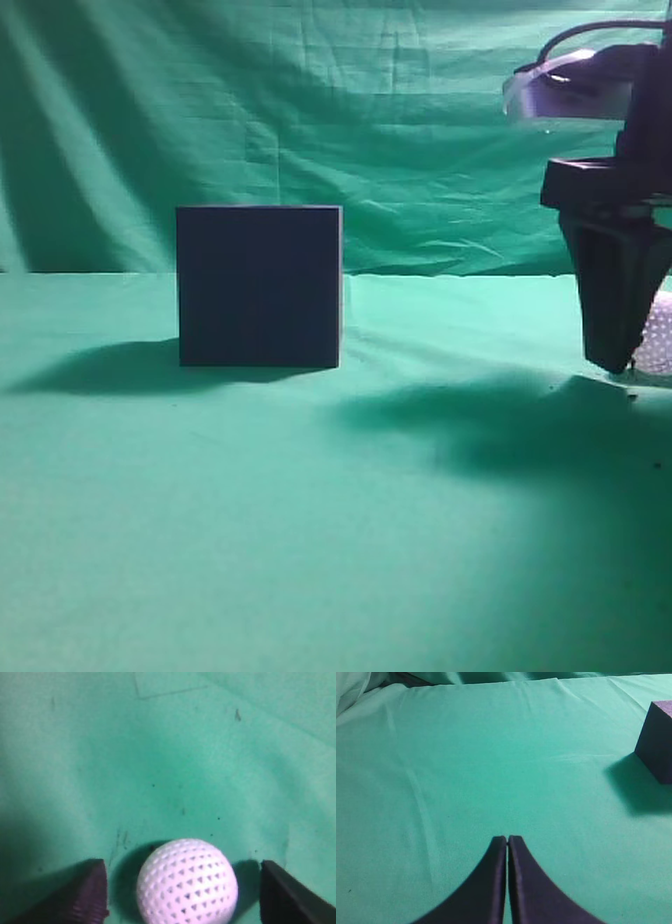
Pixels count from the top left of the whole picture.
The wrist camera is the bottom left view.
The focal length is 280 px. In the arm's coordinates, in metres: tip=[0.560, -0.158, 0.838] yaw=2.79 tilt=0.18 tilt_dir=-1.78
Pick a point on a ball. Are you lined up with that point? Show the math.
Ball: pixel (186, 890)
Where the gripper would land: (181, 857)
Gap right in the image ≈ 0.002 m
Gap up in the image ≈ -0.003 m
Image right, in the arm's axes = (cos(yaw), sin(yaw)) = (cos(2.79), sin(2.79)) = (-0.939, 0.344)
Image up, in the arm's axes = (-sin(yaw), cos(yaw)) = (-0.344, -0.939)
Move = gap right × image right + gap up × image up = 0.002 × (-0.939, 0.344) + (-0.003) × (-0.344, -0.939) = (-0.001, 0.004) m
New position = tip + move = (0.560, -0.158) + (-0.001, 0.004) = (0.559, -0.154) m
Distance to move = √((-0.001)² + 0.004²) = 0.004 m
Lined up (within 0.02 m)? 0.004 < 0.02, so yes
